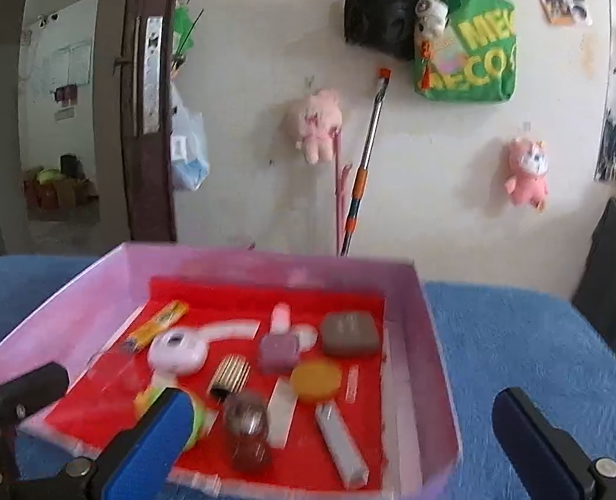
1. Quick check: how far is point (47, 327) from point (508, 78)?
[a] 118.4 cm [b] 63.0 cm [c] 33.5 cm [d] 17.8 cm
a
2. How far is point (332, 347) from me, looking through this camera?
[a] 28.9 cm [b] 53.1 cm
a
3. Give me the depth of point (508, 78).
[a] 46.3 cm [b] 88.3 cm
b
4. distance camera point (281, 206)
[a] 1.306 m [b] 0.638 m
a
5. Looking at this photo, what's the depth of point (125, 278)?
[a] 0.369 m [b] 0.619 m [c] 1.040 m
a
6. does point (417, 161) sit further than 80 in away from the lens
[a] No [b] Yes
a
